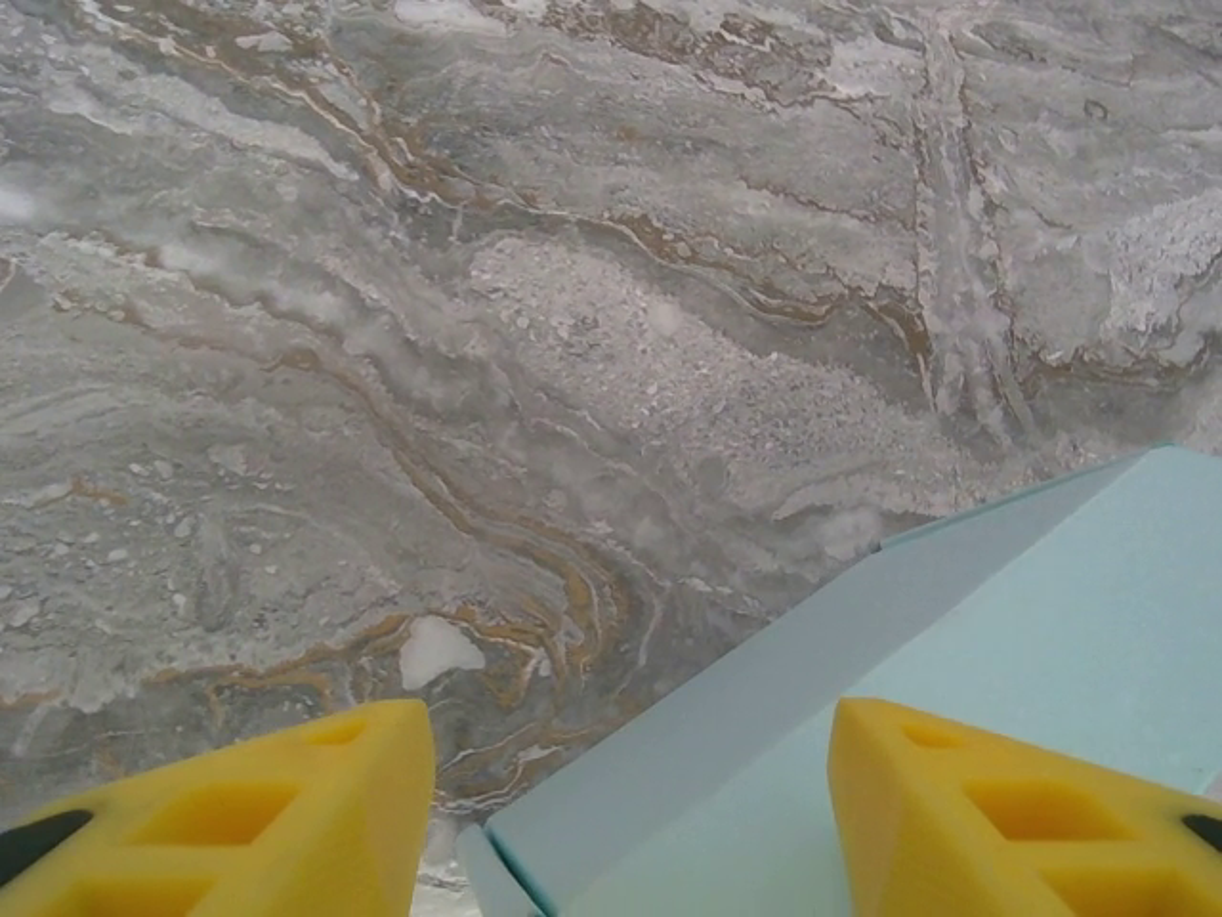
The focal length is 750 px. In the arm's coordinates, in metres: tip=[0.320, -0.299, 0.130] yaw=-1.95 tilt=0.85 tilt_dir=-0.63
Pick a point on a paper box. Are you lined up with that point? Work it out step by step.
Paper box: at (993, 633)
Spot straight below the gripper: (511, 743)
Gap right in the image: about 0.062 m
Gap up in the image: about 0.016 m
Image right, in the arm's axes = (cos(yaw), sin(yaw)) = (cos(-1.95), sin(-1.95)) = (-0.370, -0.929)
Image up, in the arm's axes = (-sin(yaw), cos(yaw)) = (0.929, -0.370)
Move = gap right * image right + gap up * image up = 0.062 * (-0.370, -0.929) + 0.016 * (0.929, -0.370) = (-0.008, -0.064) m
Goal = tip + move = (0.320, -0.299) + (-0.008, -0.064) = (0.312, -0.363) m
Distance to move = sqrt((-0.008)^2 + (-0.064)^2) = 0.064 m
Lined up (within 0.02 m)? 0.064 >= 0.02, so no
